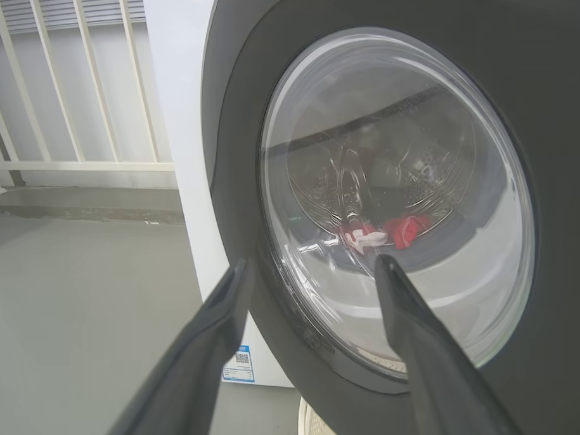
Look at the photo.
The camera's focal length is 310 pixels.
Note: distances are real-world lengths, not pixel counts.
Prompt: what is distance between the spot at pixel (137, 151) and the spot at pixel (139, 19)
Response: Around 0.50 m, point to point.

Prompt: How far off is the spot at pixel (137, 113) from whoever took this picture?
Response: It's about 1.31 m away.

Prompt: closer to camera: the spot at pixel (139, 19) or the spot at pixel (107, 142)?
Response: That would be the spot at pixel (139, 19).

Prompt: Next, the distance between the spot at pixel (165, 296) and the spot at pixel (107, 142).
Response: ~0.79 m

Prompt: Say which is nearer to the lens: the spot at pixel (193, 14) or the spot at pixel (101, 241).
Response: That would be the spot at pixel (193, 14).

Prompt: Compute the depth of the spot at pixel (165, 296) in camera coordinates.
Response: Roughly 0.98 m from the viewpoint.

Prompt: camera to the spot at pixel (137, 151) distance pls
Response: I'd say 1.38 m.

Prompt: What's the as-the-crow-flies distance from the spot at pixel (137, 113) to the spot at pixel (101, 241)?
Response: It comes to 0.56 m.

